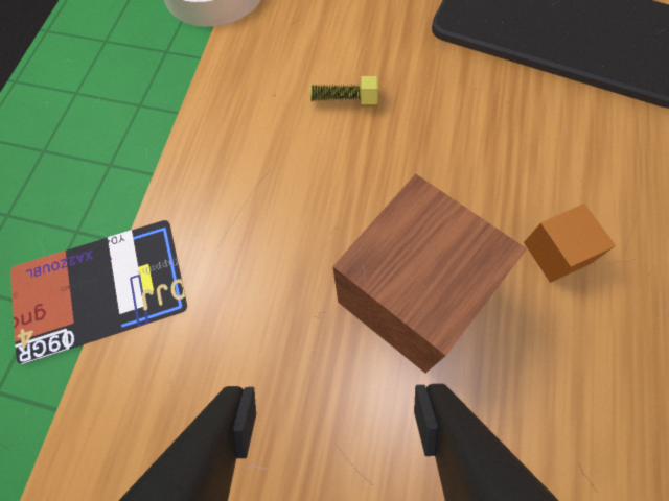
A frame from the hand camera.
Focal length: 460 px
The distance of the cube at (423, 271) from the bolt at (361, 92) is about 132 mm.
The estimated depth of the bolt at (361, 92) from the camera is 265 mm.
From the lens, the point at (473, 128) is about 266 mm away.
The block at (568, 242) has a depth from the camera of 212 mm.
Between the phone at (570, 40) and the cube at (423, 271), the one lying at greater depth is the phone.
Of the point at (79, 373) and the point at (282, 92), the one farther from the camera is the point at (282, 92).
